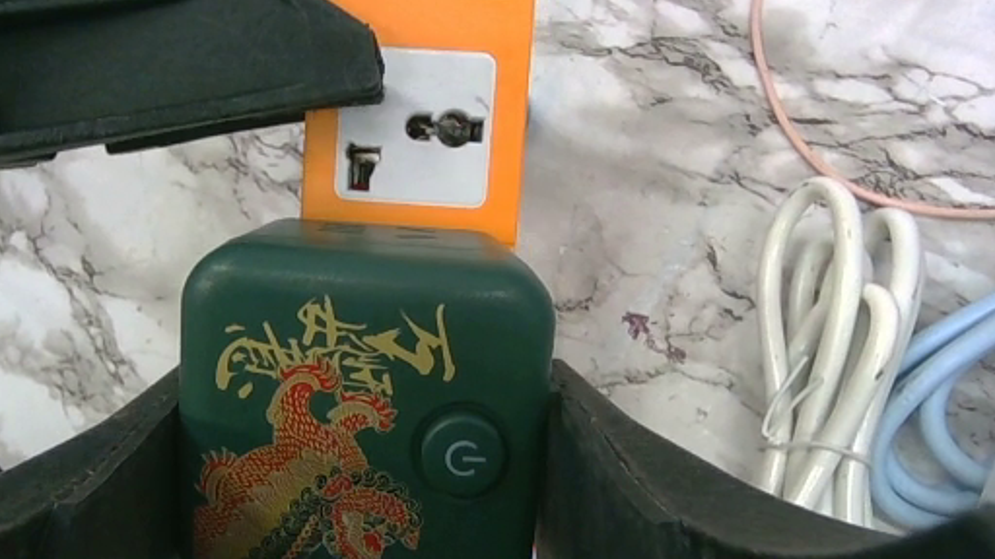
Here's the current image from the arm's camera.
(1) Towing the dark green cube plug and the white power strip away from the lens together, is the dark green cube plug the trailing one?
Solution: yes
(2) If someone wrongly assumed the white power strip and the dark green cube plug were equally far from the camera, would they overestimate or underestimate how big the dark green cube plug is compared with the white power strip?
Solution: overestimate
